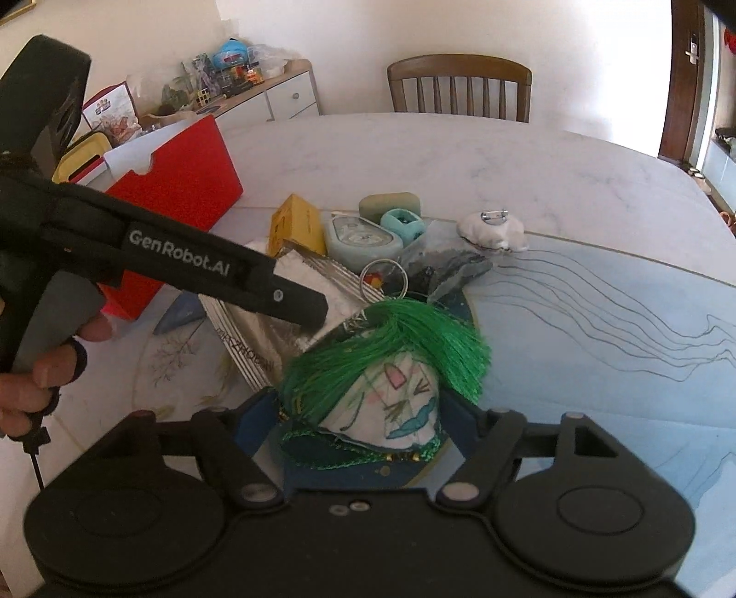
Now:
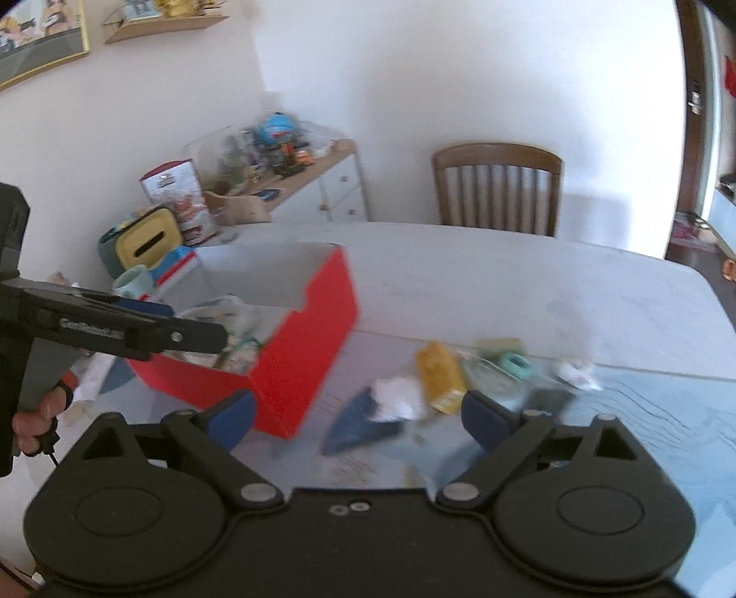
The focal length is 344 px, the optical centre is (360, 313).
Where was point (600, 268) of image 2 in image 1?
[552, 145]
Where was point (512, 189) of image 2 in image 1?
[476, 102]
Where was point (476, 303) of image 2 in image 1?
[378, 171]
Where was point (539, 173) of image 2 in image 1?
[506, 84]
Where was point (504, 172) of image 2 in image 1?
[468, 84]
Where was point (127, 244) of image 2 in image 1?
[62, 171]
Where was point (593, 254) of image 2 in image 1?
[544, 134]
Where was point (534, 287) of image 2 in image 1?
[458, 156]
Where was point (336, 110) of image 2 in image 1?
[290, 31]
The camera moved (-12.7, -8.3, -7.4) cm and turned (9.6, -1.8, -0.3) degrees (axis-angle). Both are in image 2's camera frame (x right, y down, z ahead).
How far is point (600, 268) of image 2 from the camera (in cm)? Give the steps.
Match in image 1: (552, 145)
Lens distortion: too large to triangulate
Estimated depth ~ 45.5 cm
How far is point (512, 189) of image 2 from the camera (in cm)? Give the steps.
Match in image 1: (476, 102)
Lens distortion: too large to triangulate
Estimated depth ~ 108.1 cm
